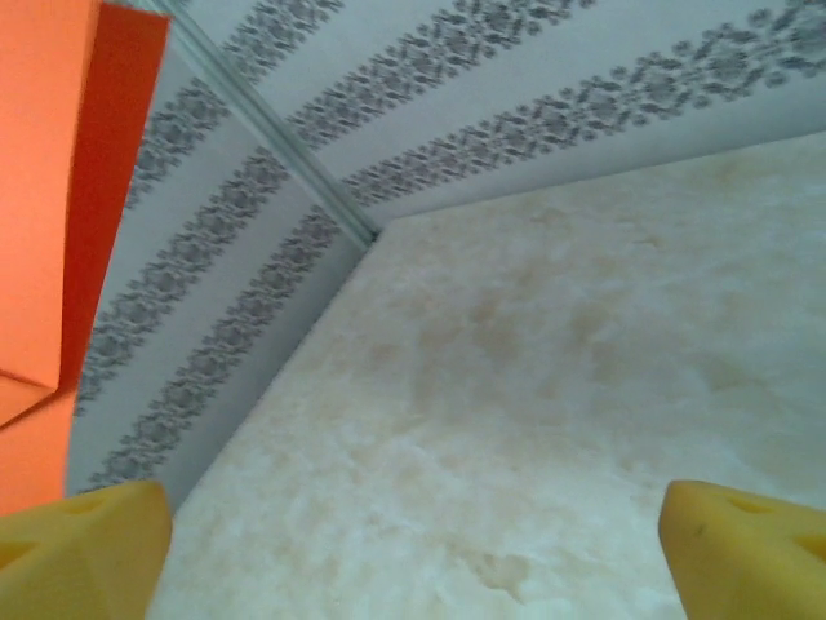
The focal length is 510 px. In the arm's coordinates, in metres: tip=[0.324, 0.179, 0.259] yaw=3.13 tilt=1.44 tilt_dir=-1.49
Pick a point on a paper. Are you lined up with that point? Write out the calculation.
Paper: at (58, 194)
Where the gripper would land if lowered vertically: below the picture
Gap right in the picture ≈ -0.045 m
Gap up in the picture ≈ 0.058 m
Picture right, in the arm's axes = (cos(yaw), sin(yaw)) = (cos(3.13), sin(3.13)) = (-1.000, 0.012)
Picture up, in the arm's axes = (-sin(yaw), cos(yaw)) = (-0.012, -1.000)
Move = gap right * picture right + gap up * picture up = -0.045 * (-1.000, 0.012) + 0.058 * (-0.012, -1.000) = (0.044, -0.059) m
Target = tip + move = (0.324, 0.179) + (0.044, -0.059) = (0.368, 0.120) m
Length of the move = sqrt(0.044^2 + (-0.059)^2) = 0.074 m
Lined up (within 0.02 m)? 0.074 >= 0.02, so no
